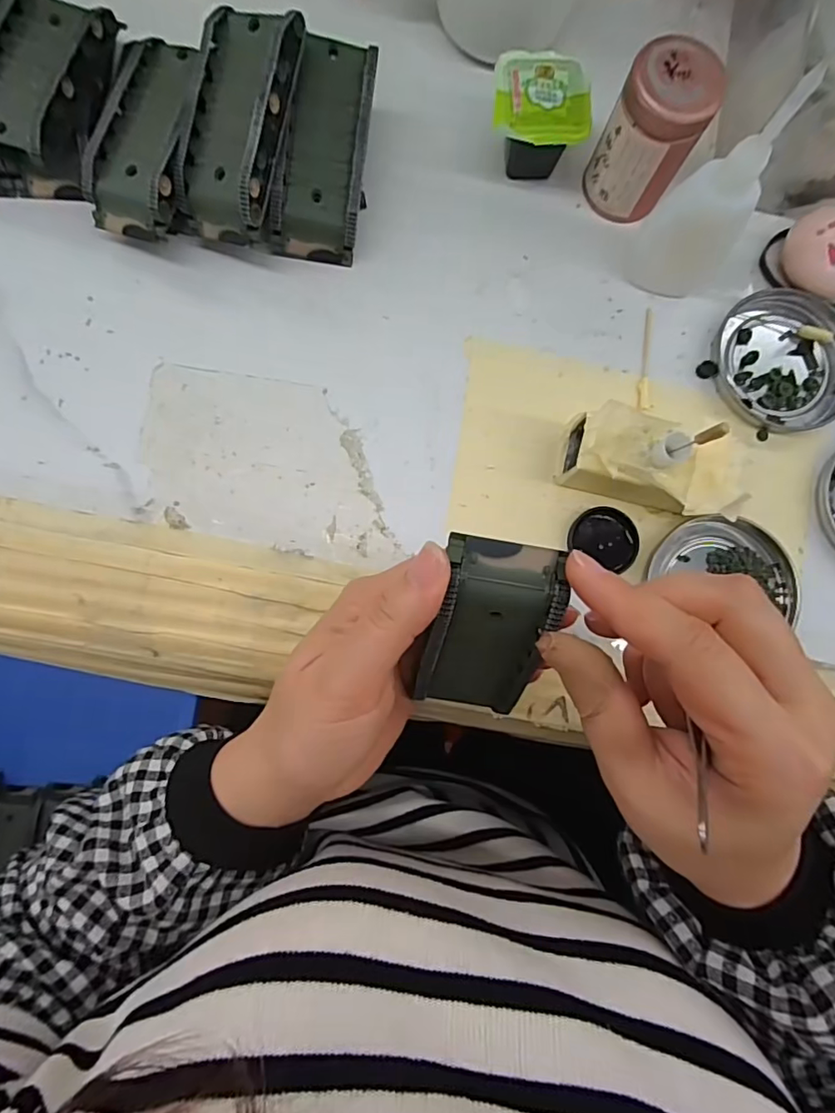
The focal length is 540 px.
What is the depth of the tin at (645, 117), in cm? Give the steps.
Edge pixels: (695, 38), (614, 222)
Real size: about 10.3 cm
Size in the image = sqrt((695 - 614)^2 + (222 - 38)^2) = 201 px
Depth = focal length * real size / size in the image = 540 * 10.3 / 201 = 27.7 cm
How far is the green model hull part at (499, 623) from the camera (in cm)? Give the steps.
Edge pixels: (510, 542), (476, 706)
Real size: about 6.4 cm
Size in the image = sqrt((510 - 476)^2 + (706 - 542)^2) = 167 px
Depth = focal length * real size / size in the image = 540 * 6.4 / 167 = 20.7 cm
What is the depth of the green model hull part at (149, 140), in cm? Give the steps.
Edge pixels: (156, 39), (118, 235)
Real size: about 10.2 cm
Size in the image = sqrt((156 - 118)^2 + (235 - 39)^2) = 200 px
Depth = focal length * real size / size in the image = 540 * 10.2 / 200 = 27.5 cm
